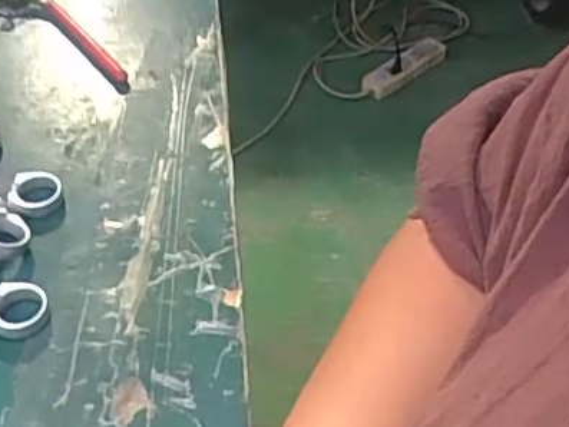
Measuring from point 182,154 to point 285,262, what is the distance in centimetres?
90.7

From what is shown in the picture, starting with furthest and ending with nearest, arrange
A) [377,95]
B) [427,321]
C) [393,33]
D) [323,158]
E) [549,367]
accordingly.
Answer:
[393,33] > [377,95] > [323,158] > [427,321] > [549,367]

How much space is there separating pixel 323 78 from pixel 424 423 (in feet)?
4.680

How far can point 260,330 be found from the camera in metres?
1.196

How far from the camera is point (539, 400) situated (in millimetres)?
195

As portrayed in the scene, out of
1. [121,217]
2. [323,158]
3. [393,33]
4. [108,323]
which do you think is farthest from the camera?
[393,33]

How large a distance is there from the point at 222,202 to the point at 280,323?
0.838m

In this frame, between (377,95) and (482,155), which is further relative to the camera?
(377,95)

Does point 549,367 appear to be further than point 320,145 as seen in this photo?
No

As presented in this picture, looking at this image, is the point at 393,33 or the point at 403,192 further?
the point at 393,33

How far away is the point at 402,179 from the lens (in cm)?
153.4

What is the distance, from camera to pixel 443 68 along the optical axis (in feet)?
5.894

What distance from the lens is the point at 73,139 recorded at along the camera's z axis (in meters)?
0.434

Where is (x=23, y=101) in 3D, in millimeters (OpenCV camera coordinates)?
(-147, -63, 454)

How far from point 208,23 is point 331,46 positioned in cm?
127.6

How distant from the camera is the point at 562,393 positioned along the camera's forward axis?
0.622ft

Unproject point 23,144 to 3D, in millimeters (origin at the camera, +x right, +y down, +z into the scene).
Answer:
(-140, -37, 431)

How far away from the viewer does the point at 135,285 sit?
1.207 feet

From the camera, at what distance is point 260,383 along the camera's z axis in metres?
1.119

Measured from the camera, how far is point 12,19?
506 millimetres

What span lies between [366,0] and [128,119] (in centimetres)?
147.4

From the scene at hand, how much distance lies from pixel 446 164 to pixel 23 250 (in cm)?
19.7

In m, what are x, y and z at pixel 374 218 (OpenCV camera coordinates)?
(0.161, 0.009, 1.455)
